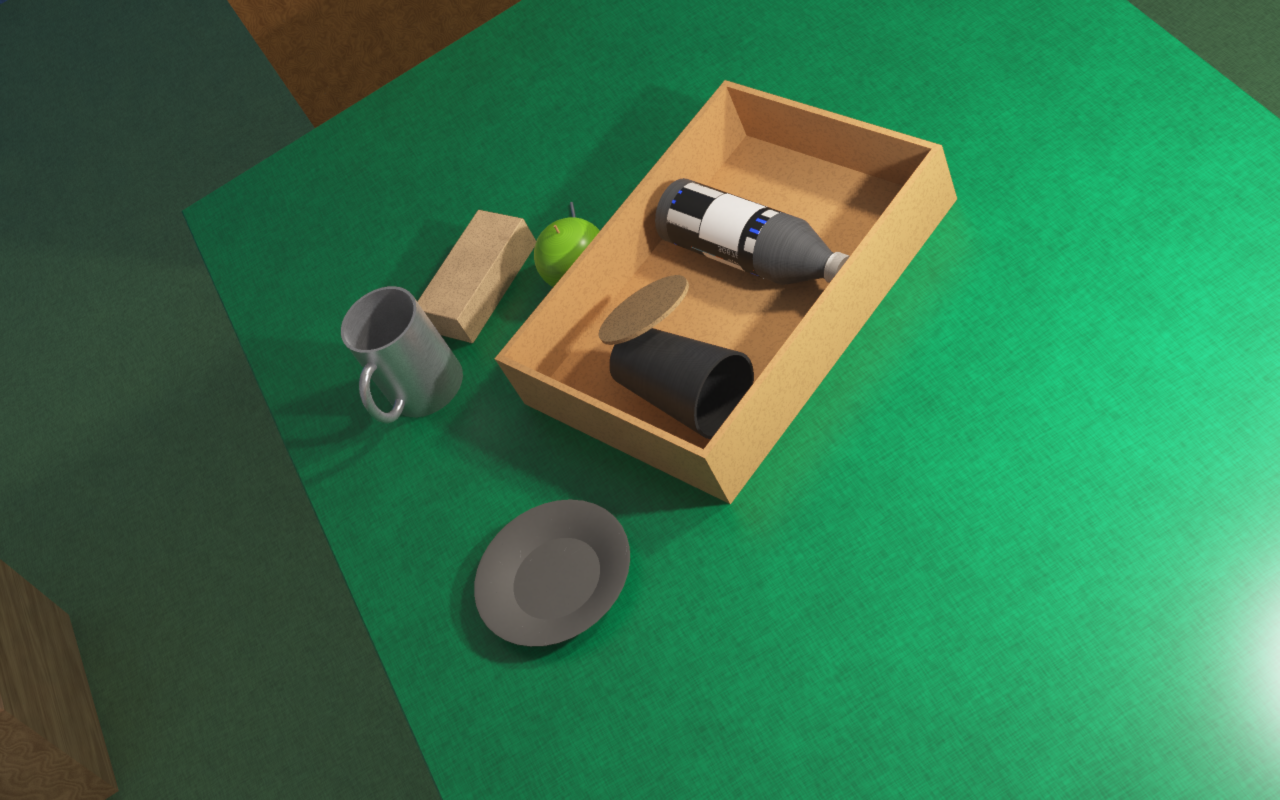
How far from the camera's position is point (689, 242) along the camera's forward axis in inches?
65.15

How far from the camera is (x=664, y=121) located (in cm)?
182.9

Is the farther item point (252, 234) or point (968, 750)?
point (252, 234)

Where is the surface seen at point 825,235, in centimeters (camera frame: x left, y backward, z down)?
(-18.0, -165.3, -16.0)

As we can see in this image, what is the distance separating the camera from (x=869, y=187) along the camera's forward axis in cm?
167.0

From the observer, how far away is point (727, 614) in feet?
4.74

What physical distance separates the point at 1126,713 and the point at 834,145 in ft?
2.14

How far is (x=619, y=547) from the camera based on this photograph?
150.5 cm

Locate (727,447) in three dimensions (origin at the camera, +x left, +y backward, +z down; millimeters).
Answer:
(-76, -1474, 41)

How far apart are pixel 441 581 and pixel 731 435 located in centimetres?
31.0

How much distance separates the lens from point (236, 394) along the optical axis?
3.13 metres

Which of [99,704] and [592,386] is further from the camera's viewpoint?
[99,704]

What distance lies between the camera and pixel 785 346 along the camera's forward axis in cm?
149.5

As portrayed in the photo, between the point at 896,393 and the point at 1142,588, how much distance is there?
0.959ft

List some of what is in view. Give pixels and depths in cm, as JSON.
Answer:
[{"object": "coaster", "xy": [643, 309], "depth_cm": 157.6}, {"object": "box", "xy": [476, 274], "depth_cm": 173.0}]

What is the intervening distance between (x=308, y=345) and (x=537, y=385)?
1.131ft

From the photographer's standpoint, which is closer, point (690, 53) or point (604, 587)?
point (604, 587)

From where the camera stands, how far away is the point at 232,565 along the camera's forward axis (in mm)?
2892
